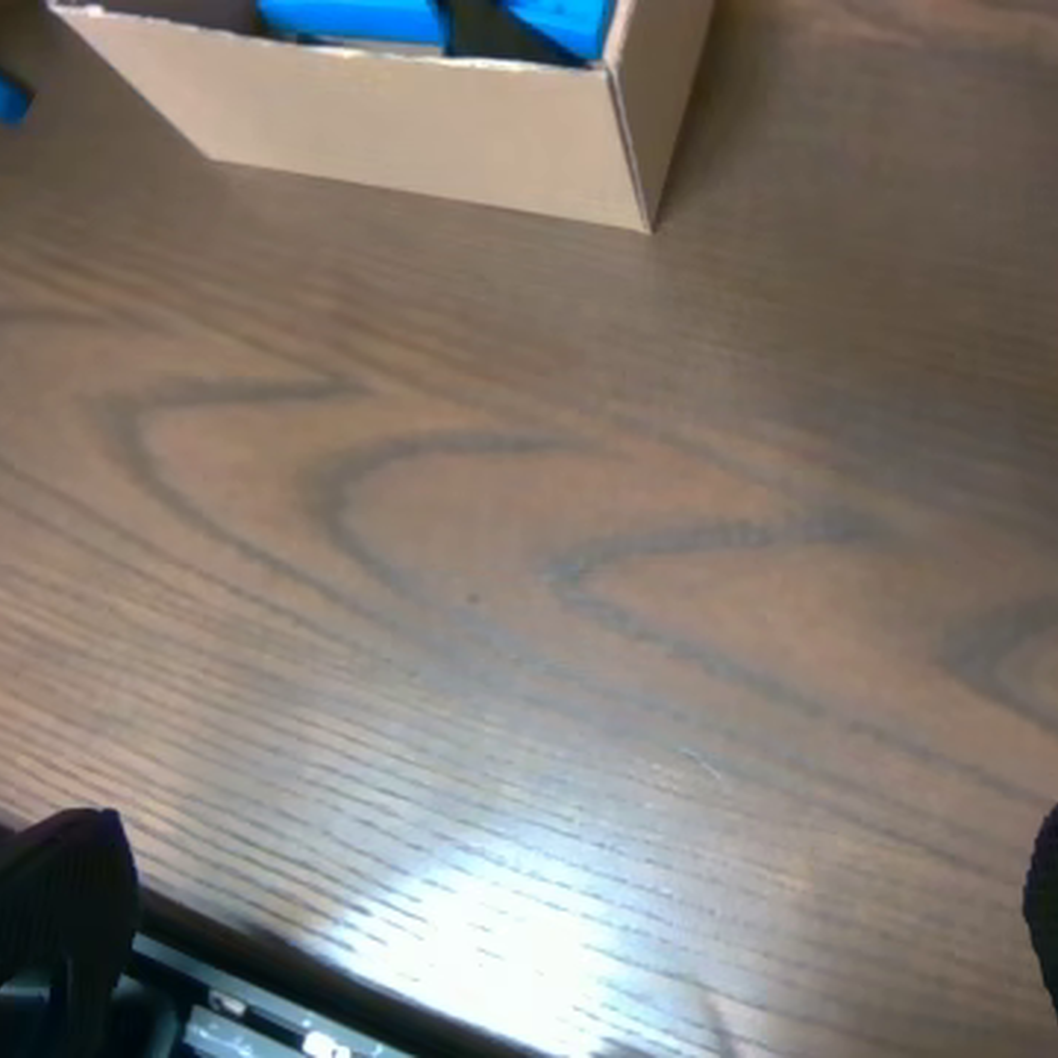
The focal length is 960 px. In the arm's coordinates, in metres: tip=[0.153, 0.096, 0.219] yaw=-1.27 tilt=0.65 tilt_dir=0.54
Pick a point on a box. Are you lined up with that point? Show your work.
Box: at (530, 136)
Going straight down, the gripper lands at: (698, 765)
Gap right in the picture ≈ -0.045 m
Gap up in the picture ≈ 0.195 m
Picture right, in the arm's axes = (cos(yaw), sin(yaw)) = (cos(-1.27), sin(-1.27)) = (0.296, -0.955)
Picture up, in the arm's axes = (-sin(yaw), cos(yaw)) = (0.955, 0.296)
Move = gap right × picture right + gap up × picture up = -0.045 × (0.296, -0.955) + 0.195 × (0.955, 0.296) = (0.173, 0.101) m
Goal = tip + move = (0.153, 0.096) + (0.173, 0.101) = (0.326, 0.197) m
Length of the move = √(0.173² + 0.101²) = 0.200 m
Lined up (within 0.02 m)? 0.200 ≥ 0.02, so no
